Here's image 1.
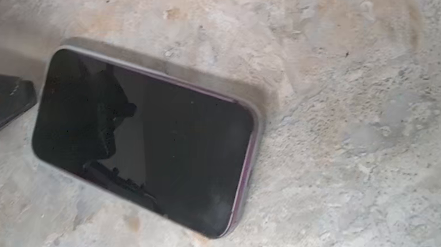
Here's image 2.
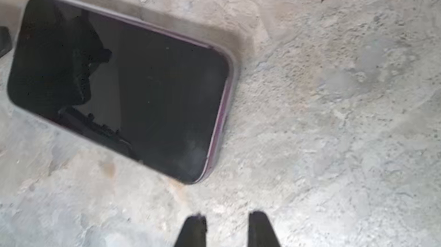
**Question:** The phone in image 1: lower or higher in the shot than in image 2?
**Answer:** lower

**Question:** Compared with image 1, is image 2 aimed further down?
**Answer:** yes

